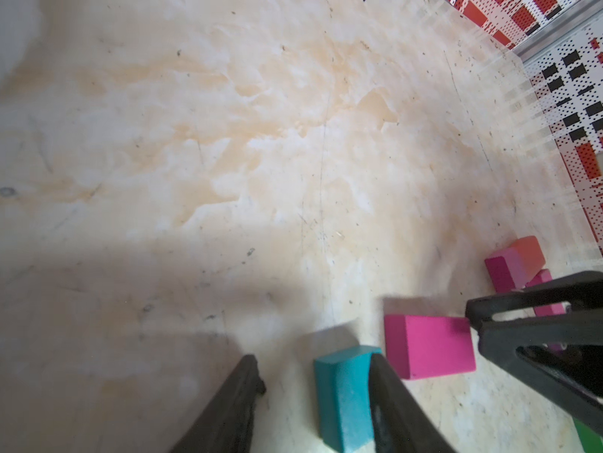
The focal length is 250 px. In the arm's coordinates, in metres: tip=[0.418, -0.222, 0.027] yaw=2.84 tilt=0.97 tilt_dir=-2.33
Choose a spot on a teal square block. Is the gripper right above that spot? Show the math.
Teal square block: pixel (340, 396)
Spot straight below the gripper: (290, 363)
Error right in the image: about 0.015 m
Error up in the image: about -0.011 m
Image right, in the arm's axes = (cos(yaw), sin(yaw)) = (cos(2.84), sin(2.84)) = (-0.955, 0.297)
Image up, in the arm's axes = (-sin(yaw), cos(yaw)) = (-0.297, -0.955)
Move = error right * image right + error up * image up = 0.015 * (-0.955, 0.297) + (-0.011) * (-0.297, -0.955) = (-0.011, 0.015) m
Target = tip + move = (0.418, -0.222) + (-0.011, 0.015) = (0.407, -0.207) m
Length of the move = sqrt((-0.011)^2 + 0.015^2) = 0.019 m
Lined up (within 0.02 m)? 0.019 < 0.02, so yes
